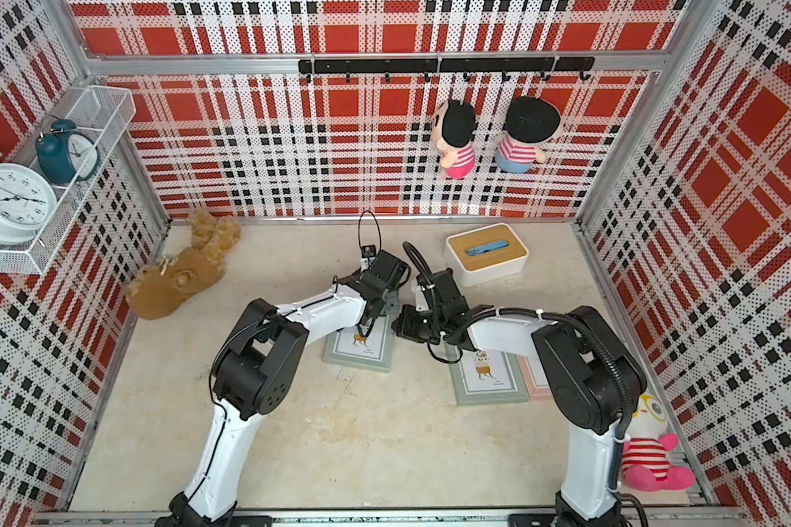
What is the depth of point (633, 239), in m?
1.072
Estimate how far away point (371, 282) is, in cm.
81.8
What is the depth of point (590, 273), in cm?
113.5
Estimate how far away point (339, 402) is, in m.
0.909
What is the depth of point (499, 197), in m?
1.249
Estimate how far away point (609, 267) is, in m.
1.182
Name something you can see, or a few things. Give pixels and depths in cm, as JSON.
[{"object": "doll with pink clothes", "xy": [453, 136], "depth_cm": 95.1}, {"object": "doll with blue clothes", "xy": [520, 144], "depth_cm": 99.0}]
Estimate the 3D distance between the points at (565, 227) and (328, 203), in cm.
66.5
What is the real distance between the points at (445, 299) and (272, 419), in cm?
42.3
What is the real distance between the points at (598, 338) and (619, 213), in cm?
72.4
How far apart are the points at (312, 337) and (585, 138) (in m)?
0.868
